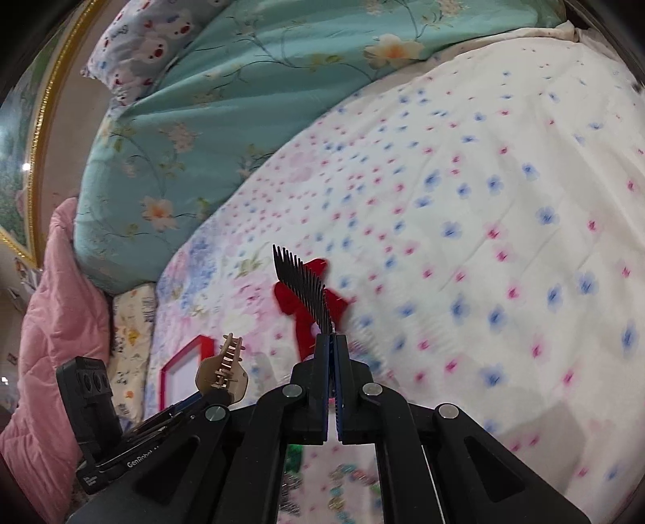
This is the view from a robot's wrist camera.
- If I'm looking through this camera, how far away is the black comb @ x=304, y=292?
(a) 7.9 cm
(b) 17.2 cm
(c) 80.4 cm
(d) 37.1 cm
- b
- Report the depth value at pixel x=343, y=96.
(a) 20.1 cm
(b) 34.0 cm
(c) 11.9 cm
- b
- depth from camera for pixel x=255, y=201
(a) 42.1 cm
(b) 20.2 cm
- a
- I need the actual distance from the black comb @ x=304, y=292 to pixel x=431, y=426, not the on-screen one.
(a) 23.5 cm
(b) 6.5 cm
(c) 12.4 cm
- c
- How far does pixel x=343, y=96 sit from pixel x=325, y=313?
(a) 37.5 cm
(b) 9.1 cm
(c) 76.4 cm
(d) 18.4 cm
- a
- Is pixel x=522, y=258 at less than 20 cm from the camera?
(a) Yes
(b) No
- a
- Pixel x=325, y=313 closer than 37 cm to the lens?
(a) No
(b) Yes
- b
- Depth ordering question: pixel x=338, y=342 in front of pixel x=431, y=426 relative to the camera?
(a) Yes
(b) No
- b
